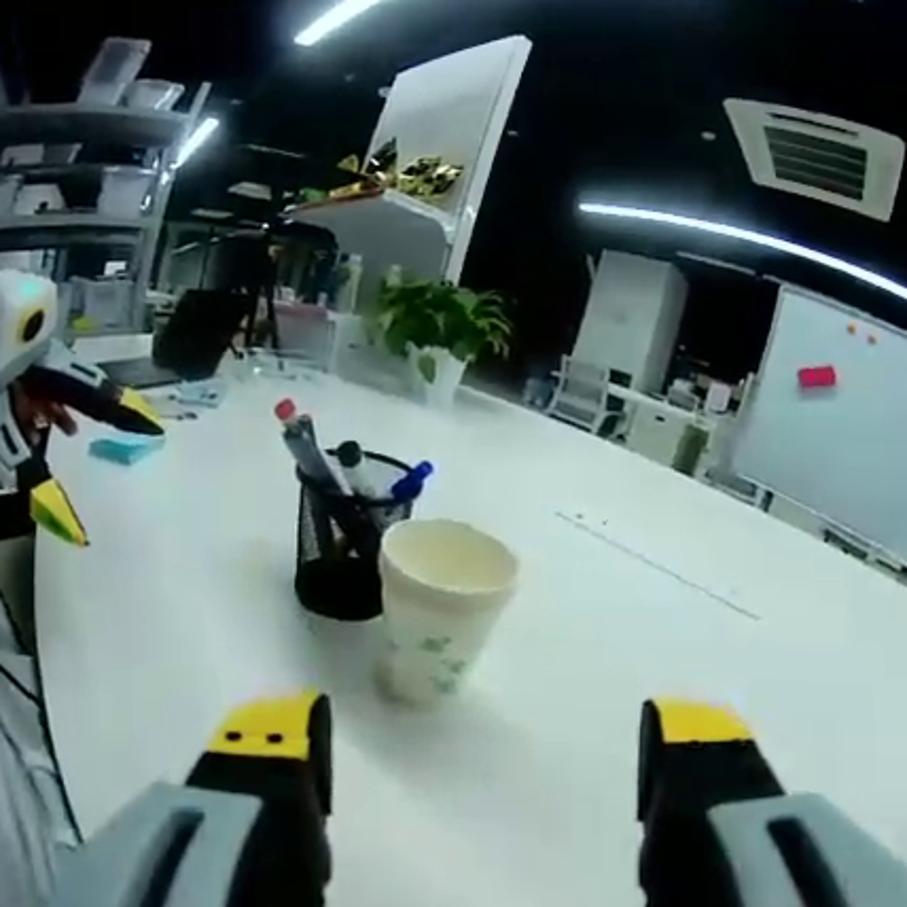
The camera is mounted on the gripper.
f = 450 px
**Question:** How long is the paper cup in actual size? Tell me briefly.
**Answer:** About 0.102 m.

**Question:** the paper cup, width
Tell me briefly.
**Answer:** Around 0.058 m across.

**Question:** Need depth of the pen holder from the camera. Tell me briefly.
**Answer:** 0.269 m or so.

